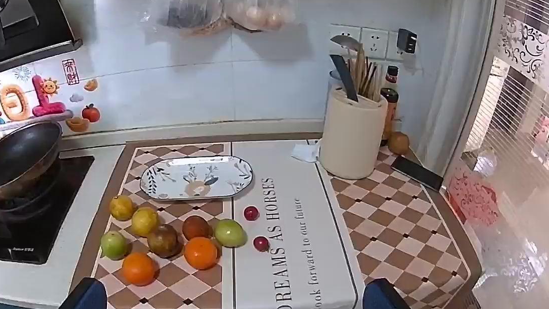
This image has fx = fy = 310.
[INFO] the cream utensil holder at <354, 125> or the oval plate at <195, 178> in front: the cream utensil holder
[INFO] the oval plate at <195, 178> size along longest axis: 282 millimeters
[INFO] the black wok at <19, 157> depth (from camera): 769 millimeters
